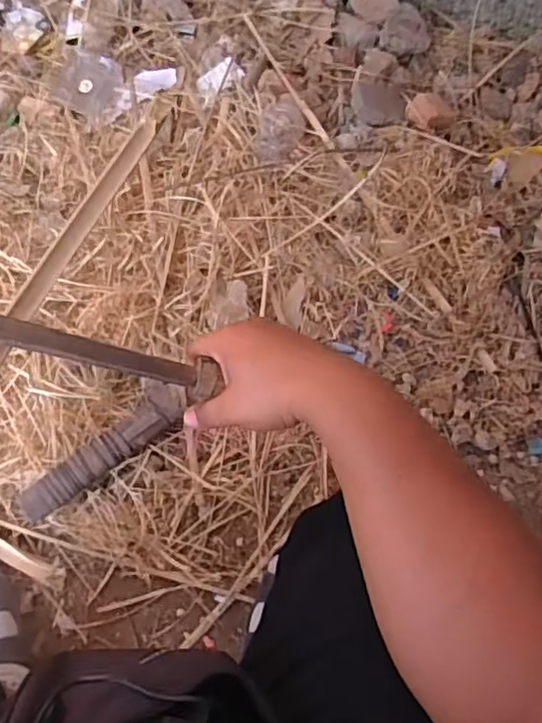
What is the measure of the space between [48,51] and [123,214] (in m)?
0.423

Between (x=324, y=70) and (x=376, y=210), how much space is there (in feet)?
1.087

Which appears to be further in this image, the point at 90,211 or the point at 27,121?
the point at 27,121

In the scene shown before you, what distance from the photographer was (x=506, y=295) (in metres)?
0.914

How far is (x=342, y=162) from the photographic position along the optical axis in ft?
3.232

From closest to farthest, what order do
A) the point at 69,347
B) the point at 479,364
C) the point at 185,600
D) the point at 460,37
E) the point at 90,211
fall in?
1. the point at 69,347
2. the point at 90,211
3. the point at 185,600
4. the point at 479,364
5. the point at 460,37

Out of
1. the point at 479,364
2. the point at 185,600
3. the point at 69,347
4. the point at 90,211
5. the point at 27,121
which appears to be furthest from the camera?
the point at 27,121

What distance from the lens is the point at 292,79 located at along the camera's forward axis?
3.543 feet

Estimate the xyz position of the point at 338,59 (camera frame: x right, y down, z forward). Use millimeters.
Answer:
(124, -556, 1114)

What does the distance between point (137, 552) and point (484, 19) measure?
1127 millimetres

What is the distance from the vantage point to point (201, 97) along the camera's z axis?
103.3 centimetres

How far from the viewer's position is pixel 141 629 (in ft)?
2.481

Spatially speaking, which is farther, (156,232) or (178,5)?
(178,5)

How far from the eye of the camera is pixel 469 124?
42.76 inches

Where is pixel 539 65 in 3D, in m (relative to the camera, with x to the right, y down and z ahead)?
(0.491, -0.542, 1.120)

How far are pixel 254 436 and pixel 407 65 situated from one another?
783 millimetres

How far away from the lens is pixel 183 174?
0.972 meters

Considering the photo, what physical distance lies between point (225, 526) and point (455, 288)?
1.582 ft

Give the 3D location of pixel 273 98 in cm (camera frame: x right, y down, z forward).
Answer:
(0.5, -45.2, 103.8)

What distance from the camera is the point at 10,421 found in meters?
0.796

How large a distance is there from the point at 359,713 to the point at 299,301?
607 millimetres

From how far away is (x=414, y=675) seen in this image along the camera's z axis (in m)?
0.350

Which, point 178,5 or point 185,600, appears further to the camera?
point 178,5
